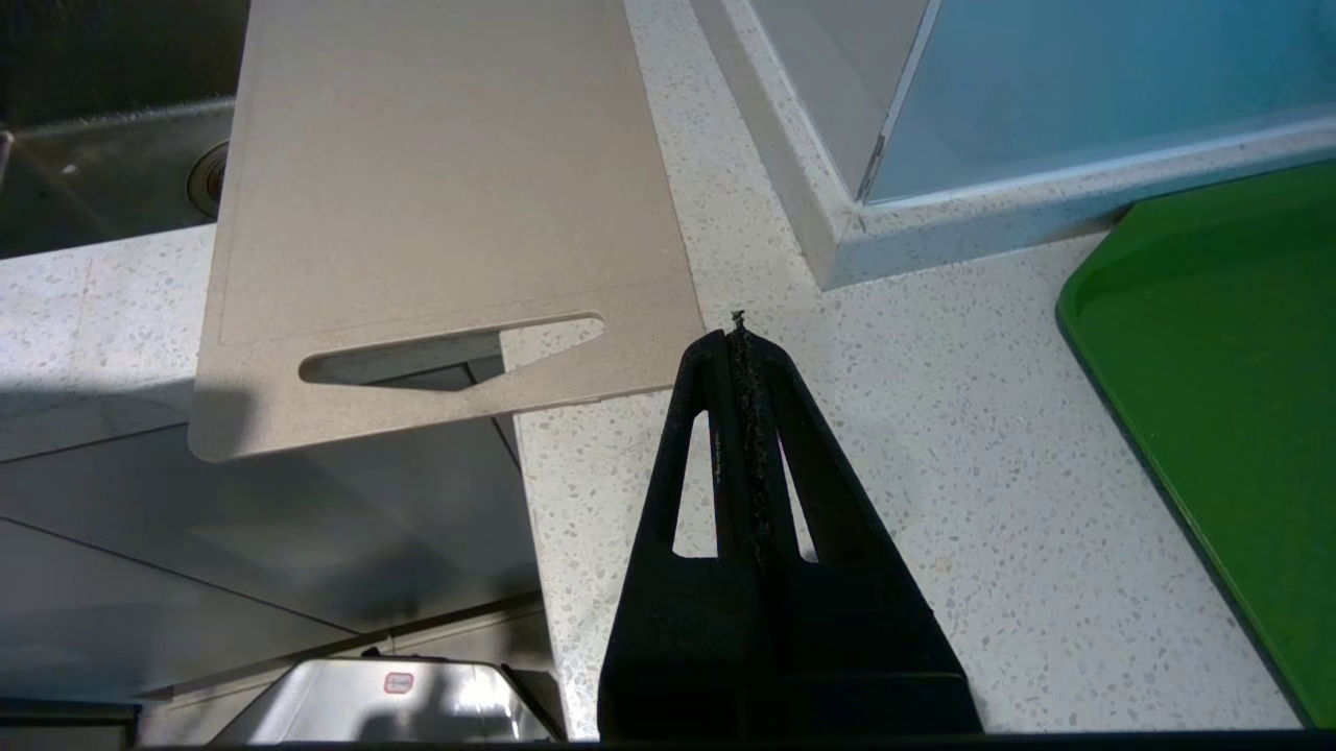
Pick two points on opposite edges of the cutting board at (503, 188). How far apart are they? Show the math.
True span ~ 25.6 cm
Edge pixels: (217, 234), (663, 163)
Apparent span = sqrt((663 - 217)**2 + (234 - 163)**2) = 452 px
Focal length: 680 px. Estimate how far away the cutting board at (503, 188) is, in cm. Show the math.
Depth = focal length * true span / apparent span = 680 * 25.6 / 452 = 38.5 cm
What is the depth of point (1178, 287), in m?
0.383
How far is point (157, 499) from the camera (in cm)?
46.7
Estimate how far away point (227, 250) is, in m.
0.371
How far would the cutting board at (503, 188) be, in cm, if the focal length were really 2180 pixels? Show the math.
Depth = focal length * true span / apparent span = 2180 * 25.6 / 452 = 123.5 cm
